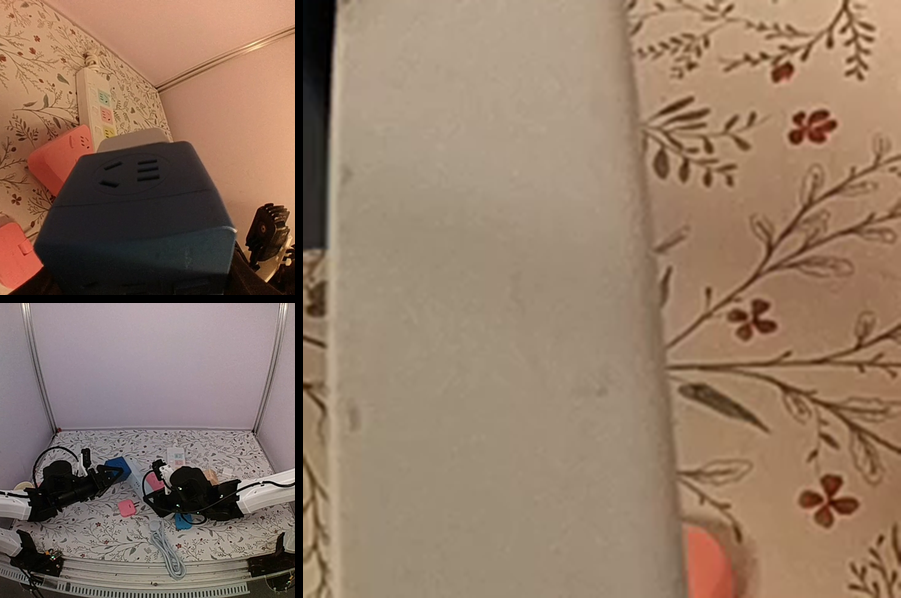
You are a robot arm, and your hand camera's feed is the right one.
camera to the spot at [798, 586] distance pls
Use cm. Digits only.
24.5
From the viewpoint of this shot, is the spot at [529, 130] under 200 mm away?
yep
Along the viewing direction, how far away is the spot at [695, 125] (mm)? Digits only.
357
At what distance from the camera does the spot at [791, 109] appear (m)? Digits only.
0.348
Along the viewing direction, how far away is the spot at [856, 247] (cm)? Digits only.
30.5
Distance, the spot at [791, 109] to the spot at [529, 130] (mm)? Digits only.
278
